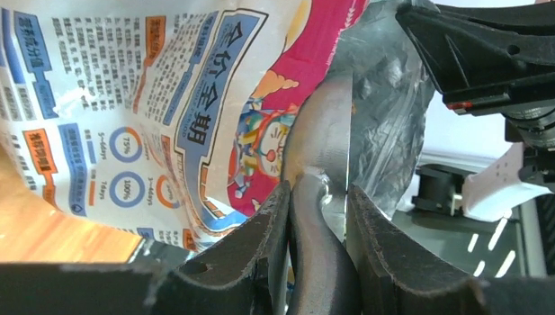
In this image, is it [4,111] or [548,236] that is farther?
[548,236]

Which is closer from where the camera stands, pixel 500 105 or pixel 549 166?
pixel 500 105

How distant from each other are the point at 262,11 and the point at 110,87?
12.6cm

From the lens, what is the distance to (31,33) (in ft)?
0.724

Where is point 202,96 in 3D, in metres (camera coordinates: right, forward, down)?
(-0.038, 0.207, -0.032)

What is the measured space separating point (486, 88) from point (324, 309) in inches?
9.80

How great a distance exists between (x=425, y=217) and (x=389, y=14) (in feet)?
1.308

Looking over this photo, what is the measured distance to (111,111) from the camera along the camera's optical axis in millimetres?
272

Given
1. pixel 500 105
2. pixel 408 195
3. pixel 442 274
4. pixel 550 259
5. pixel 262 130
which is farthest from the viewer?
pixel 550 259

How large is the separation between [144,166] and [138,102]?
46 mm

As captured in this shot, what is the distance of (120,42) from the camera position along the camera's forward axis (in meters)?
0.242

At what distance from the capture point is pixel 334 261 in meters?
0.099

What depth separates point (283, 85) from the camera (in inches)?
6.79

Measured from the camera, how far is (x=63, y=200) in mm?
284

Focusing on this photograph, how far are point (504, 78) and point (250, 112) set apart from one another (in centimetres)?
19.5

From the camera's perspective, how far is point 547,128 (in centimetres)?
30.3

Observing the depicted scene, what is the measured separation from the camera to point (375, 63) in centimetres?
31.4

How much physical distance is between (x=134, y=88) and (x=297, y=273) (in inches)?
7.98

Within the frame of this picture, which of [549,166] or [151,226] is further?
[549,166]

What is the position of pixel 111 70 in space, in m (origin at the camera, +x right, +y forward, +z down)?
(-0.104, 0.256, -0.055)

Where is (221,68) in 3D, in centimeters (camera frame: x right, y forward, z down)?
(-2.8, 19.9, -4.5)

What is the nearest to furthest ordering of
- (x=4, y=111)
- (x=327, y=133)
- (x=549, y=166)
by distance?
(x=327, y=133) → (x=4, y=111) → (x=549, y=166)

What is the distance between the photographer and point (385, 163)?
30.0cm
